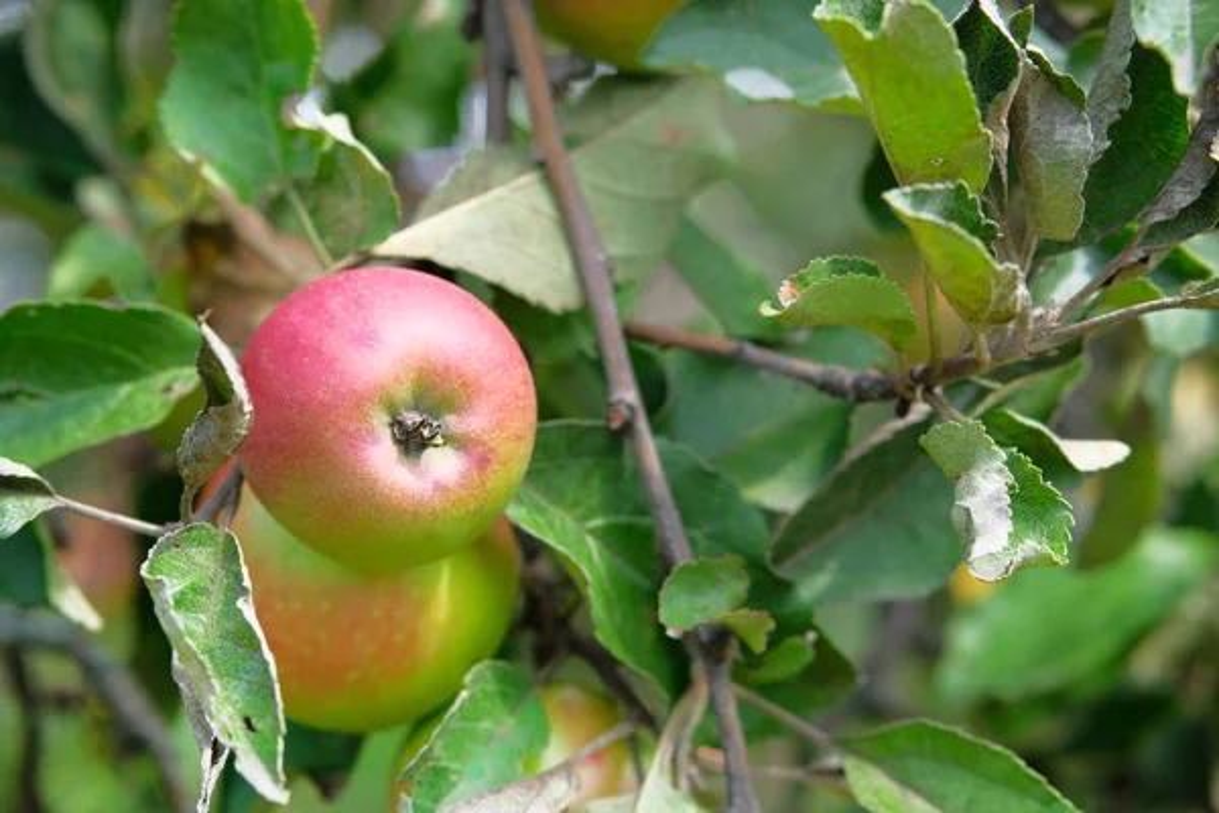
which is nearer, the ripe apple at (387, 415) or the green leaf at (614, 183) The ripe apple is in front.
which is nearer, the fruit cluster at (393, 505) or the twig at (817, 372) The fruit cluster is in front.
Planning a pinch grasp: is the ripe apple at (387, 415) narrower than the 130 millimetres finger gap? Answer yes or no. yes
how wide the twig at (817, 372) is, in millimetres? Around 5 millimetres across.
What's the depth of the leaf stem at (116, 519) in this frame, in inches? Its depth is about 19.0 inches.
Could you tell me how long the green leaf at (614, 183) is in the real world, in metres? I make the green leaf at (614, 183) about 0.104 metres.
